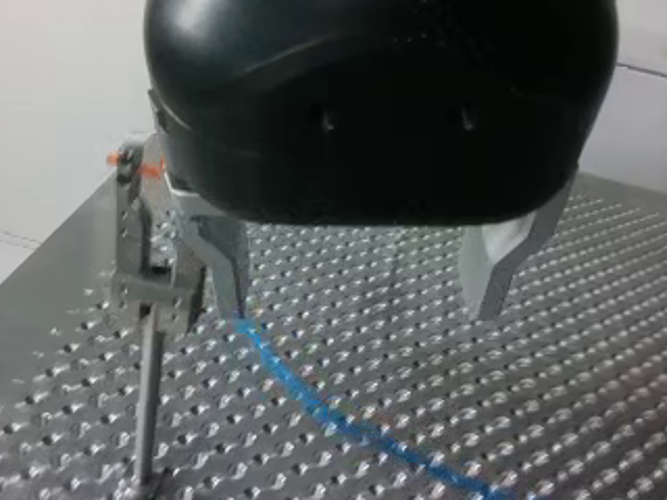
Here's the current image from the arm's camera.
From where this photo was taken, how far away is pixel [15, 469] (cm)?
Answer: Around 28.3cm.
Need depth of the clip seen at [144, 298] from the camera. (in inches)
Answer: 8.7in from the camera.
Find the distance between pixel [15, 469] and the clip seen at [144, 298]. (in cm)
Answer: Roughly 13.0cm in a straight line.
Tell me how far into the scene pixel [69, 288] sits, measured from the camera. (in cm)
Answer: 39.1cm, roughly.
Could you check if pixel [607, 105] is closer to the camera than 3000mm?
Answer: yep
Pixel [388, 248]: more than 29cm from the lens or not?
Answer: yep
